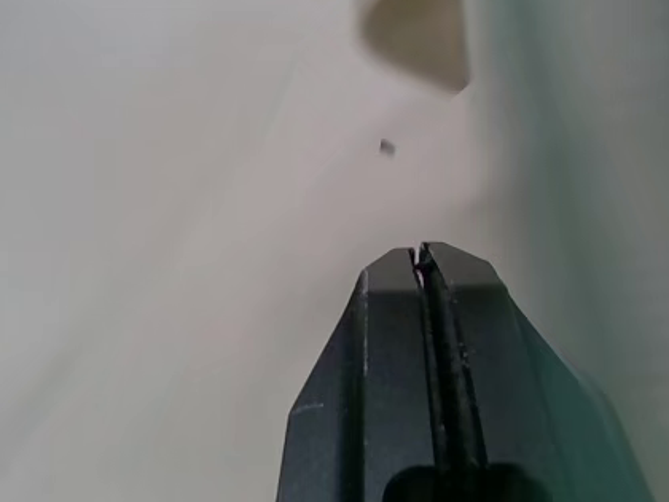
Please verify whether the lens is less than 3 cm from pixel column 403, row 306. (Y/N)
N.
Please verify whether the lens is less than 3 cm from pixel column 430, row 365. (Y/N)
N.
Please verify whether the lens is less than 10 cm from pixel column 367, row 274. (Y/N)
Y.
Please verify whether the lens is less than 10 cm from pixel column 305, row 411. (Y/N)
Y.
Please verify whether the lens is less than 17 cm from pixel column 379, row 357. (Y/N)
Y.
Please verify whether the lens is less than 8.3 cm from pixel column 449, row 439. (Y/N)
Y.
